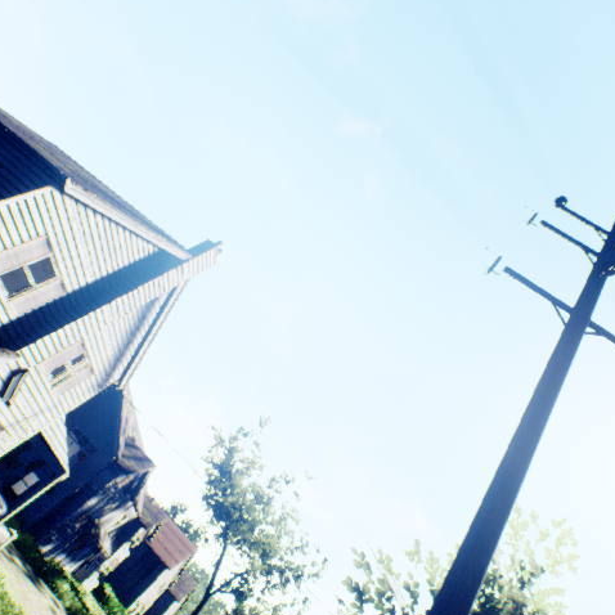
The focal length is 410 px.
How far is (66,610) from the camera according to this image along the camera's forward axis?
2550 cm

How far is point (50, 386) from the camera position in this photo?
15795 mm

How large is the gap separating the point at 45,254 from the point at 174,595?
260 ft

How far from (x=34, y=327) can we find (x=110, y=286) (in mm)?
2735

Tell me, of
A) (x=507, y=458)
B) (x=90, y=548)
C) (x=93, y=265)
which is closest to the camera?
(x=507, y=458)

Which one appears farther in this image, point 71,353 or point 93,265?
point 71,353

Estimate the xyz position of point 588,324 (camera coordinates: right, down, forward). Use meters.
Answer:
(3.45, 0.22, 5.01)

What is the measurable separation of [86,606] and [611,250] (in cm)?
4201

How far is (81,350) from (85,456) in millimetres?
37844

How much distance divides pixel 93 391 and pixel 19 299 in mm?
6826

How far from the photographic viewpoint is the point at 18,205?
1089cm

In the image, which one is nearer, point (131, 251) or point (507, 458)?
point (507, 458)

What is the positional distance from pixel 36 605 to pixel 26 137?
21.1 meters

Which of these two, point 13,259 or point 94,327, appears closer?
point 13,259

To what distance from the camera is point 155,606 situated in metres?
69.4

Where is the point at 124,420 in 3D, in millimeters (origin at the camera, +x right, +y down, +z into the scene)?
(-14637, 9026, 32942)

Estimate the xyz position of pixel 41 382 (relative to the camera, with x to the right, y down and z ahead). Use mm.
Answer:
(-9819, 2799, 15307)

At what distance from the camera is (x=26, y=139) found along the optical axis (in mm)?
12924

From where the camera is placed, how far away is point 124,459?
3105 cm

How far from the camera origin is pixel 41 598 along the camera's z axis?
70.3 ft

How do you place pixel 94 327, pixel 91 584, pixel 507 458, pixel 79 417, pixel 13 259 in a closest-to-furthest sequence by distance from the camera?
pixel 507 458 → pixel 13 259 → pixel 94 327 → pixel 79 417 → pixel 91 584

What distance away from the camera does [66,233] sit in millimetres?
12459

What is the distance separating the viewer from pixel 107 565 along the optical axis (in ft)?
135
